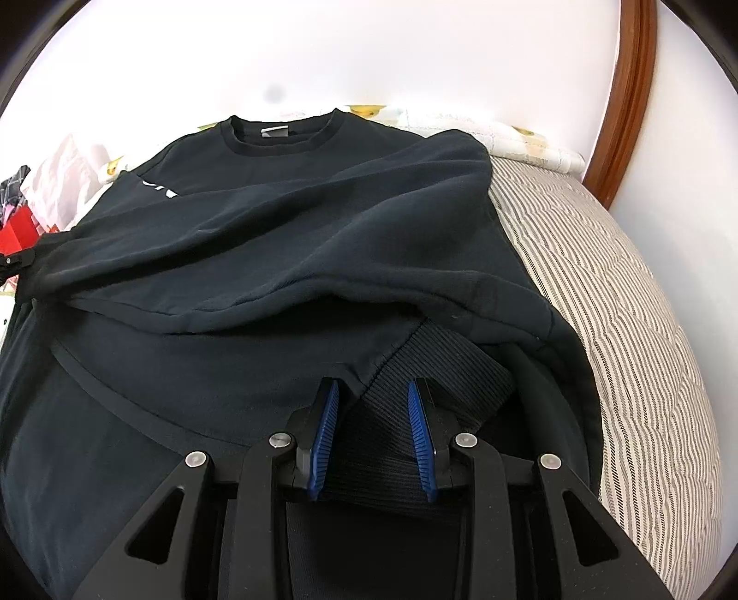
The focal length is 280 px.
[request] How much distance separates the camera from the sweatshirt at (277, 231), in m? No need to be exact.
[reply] 0.18m
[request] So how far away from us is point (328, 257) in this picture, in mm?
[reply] 134mm
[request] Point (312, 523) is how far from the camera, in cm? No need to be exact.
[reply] 9cm
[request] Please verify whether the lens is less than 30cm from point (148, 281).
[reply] Yes
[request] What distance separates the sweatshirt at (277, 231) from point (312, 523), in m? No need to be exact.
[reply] 0.17m
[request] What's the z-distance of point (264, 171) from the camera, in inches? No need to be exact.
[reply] 10in
